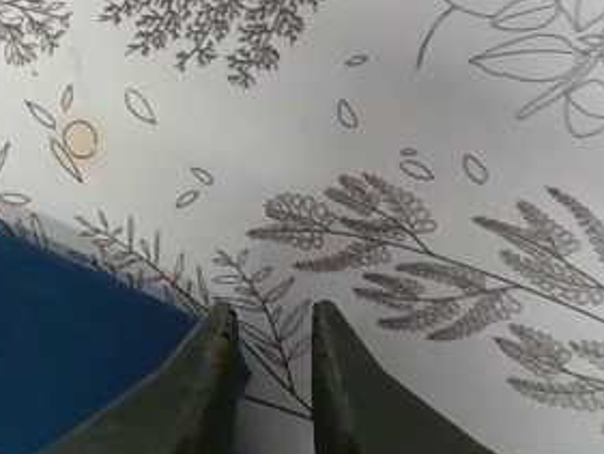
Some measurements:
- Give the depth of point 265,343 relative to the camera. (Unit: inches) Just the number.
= 6.4
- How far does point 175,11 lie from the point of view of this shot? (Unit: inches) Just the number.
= 6.2
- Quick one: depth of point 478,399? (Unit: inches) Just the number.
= 6.1
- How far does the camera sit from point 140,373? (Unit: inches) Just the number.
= 6.1
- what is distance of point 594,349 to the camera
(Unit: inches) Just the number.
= 5.9
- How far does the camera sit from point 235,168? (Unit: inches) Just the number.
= 6.2
